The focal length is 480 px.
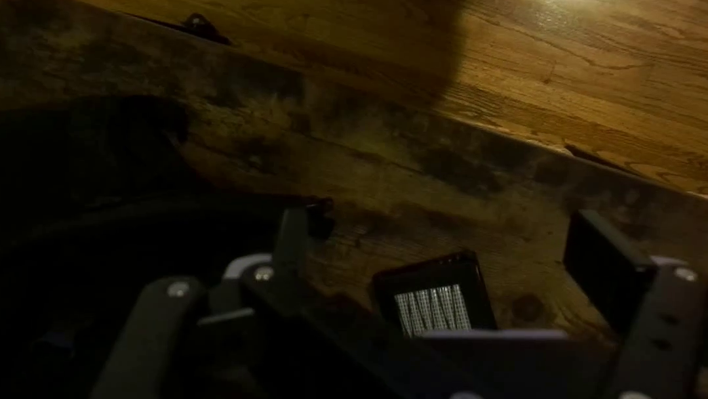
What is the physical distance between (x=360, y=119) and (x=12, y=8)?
0.345 metres

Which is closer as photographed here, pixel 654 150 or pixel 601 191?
pixel 601 191

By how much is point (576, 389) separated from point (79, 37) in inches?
19.48

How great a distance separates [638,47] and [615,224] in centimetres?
87.7

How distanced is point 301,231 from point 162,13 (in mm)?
1276

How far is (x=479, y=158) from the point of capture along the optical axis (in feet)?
1.322

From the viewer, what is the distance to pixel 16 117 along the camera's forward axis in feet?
1.410

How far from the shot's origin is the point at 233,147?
0.437 meters

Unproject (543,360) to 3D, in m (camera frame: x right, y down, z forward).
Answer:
(0.035, 0.030, 0.090)

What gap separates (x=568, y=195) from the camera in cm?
39.6

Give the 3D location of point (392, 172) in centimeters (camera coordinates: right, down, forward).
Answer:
(3.3, -2.3, 41.8)

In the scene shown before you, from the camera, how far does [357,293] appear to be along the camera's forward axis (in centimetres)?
44.3

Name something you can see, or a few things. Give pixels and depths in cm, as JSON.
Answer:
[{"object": "wooden floor", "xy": [615, 69], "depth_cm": 109.3}]

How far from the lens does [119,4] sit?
4.043 feet

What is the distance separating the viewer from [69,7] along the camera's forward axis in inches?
17.10

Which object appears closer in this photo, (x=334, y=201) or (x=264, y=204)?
(x=264, y=204)

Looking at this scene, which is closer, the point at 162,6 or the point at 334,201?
the point at 334,201

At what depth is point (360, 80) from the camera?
3.878 ft
